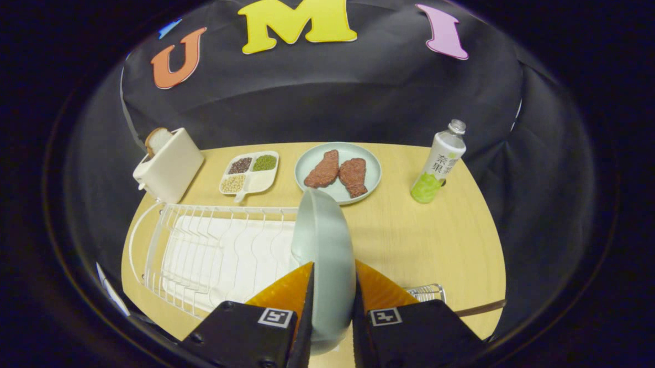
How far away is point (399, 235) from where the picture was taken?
32.2 cm

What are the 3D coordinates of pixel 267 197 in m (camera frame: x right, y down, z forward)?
(-0.144, 0.037, 0.409)

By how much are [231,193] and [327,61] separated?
510 millimetres

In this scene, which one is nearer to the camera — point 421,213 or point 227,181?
point 421,213

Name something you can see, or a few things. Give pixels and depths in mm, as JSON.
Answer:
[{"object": "rack", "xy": [195, 249], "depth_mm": 293}]

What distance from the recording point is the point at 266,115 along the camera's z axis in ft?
1.86

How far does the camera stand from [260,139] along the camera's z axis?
65.5 cm

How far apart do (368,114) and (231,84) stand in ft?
1.63

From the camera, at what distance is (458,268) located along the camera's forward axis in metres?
0.25

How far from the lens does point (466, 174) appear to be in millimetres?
425

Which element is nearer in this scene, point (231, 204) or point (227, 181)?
point (231, 204)

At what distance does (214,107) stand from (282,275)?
67.0cm

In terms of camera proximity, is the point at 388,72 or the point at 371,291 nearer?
the point at 371,291

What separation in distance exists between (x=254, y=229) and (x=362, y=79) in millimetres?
556

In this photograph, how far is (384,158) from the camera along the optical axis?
1.600ft

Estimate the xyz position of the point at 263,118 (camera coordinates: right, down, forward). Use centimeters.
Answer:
(-23.4, -27.4, 57.8)

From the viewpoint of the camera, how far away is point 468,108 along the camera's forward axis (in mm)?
453

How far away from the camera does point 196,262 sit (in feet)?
0.89
